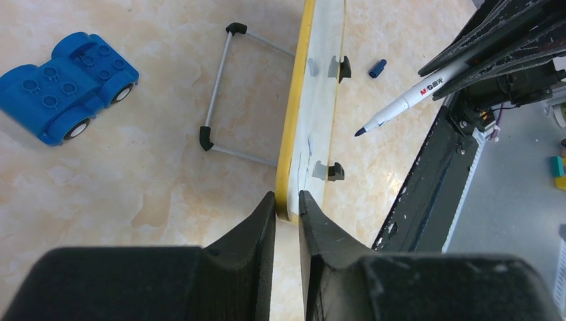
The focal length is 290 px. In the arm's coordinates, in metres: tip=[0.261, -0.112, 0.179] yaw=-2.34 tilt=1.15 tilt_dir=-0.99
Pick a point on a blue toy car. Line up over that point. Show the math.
Blue toy car: pixel (55, 93)
Where the gripper would land: (214, 212)
Gap right in the picture ≈ -0.136 m
Gap up in the picture ≈ 0.081 m
Picture right, in the arm's axes = (cos(yaw), sin(yaw)) = (cos(-2.34), sin(-2.34)) = (-0.696, -0.718)
Picture up, in the arm's axes = (-sin(yaw), cos(yaw)) = (0.718, -0.696)
Move = gap right × picture right + gap up × picture up = -0.136 × (-0.696, -0.718) + 0.081 × (0.718, -0.696) = (0.153, 0.041) m
Target = tip + move = (0.261, -0.112) + (0.153, 0.041) = (0.414, -0.071) m
Length of the move = √(0.153² + 0.041²) = 0.158 m
Already lined up (within 0.02 m)? 0.158 ≥ 0.02, so no
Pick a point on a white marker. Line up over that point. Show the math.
White marker: pixel (423, 89)
Where the gripper would land: (214, 212)
Gap right in the picture ≈ 0.074 m
Gap up in the picture ≈ 0.065 m
Picture right, in the arm's axes = (cos(yaw), sin(yaw)) = (cos(-2.34), sin(-2.34)) = (-0.696, -0.718)
Picture up, in the arm's axes = (-sin(yaw), cos(yaw)) = (0.718, -0.696)
Move = gap right × picture right + gap up × picture up = 0.074 × (-0.696, -0.718) + 0.065 × (0.718, -0.696) = (-0.005, -0.098) m
Target = tip + move = (0.261, -0.112) + (-0.005, -0.098) = (0.256, -0.210) m
Length of the move = √((-0.005)² + (-0.098)²) = 0.098 m
Already lined up (within 0.02 m)? 0.098 ≥ 0.02, so no
